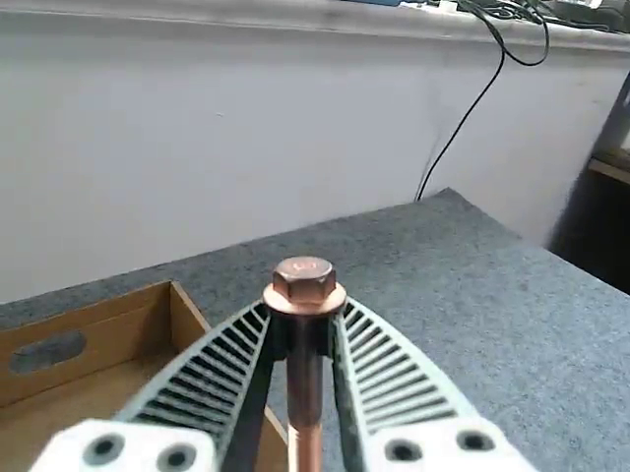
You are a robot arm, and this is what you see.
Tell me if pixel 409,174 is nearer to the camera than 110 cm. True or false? true
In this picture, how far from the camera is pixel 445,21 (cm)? The depth is 60.3 cm.
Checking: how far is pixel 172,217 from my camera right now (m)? 0.538 m.
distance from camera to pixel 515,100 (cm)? Roughly 81.1 cm.
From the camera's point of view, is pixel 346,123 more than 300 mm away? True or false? true
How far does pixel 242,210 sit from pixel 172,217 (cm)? About 9.3 cm, straight-line.
